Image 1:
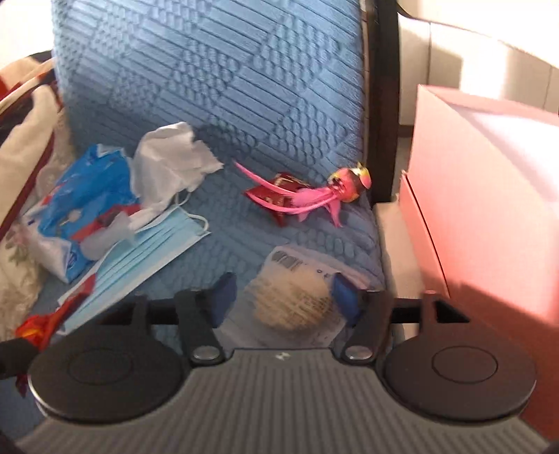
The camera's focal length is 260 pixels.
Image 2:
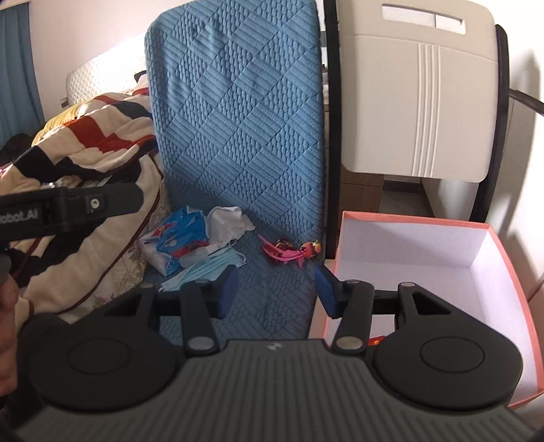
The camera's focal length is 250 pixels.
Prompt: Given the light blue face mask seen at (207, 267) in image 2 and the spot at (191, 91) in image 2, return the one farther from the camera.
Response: the light blue face mask seen at (207, 267) in image 2

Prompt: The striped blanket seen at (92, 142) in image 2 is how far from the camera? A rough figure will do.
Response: 587 mm

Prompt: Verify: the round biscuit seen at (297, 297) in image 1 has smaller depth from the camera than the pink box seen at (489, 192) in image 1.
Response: no

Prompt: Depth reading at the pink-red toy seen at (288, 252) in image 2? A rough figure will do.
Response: 480 mm

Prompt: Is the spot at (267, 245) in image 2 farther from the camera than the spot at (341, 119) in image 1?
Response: yes

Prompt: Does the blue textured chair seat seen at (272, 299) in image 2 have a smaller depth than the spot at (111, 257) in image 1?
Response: no

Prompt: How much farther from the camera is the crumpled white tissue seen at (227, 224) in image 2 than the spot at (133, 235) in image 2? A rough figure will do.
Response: 87 mm

